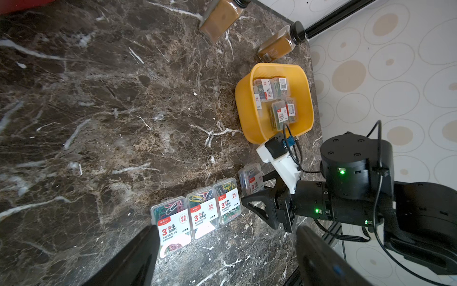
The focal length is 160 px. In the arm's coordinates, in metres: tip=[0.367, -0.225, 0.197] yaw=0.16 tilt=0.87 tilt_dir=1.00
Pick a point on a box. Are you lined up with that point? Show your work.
Box: at (243, 109)
Where the gripper would land if lowered vertically: (150, 193)
Error right in the image ~ 0.164 m
Error up in the image ~ 0.148 m
Image right, in the arm's axes = (cos(yaw), sin(yaw)) = (cos(0.16), sin(0.16)) = (0.987, 0.159)
Image up, in the arm's axes = (-sin(yaw), cos(yaw)) = (-0.159, 0.987)
Move = error right * image right + error up * image up = 0.164 * (0.987, 0.159) + 0.148 * (-0.159, 0.987) = (0.138, 0.172) m
Target = tip + move = (0.367, -0.225) + (0.138, 0.172) = (0.505, -0.053) m
Length of the move = sqrt(0.138**2 + 0.172**2) = 0.221 m
Lined up (within 0.02 m)? 0.221 >= 0.02, so no
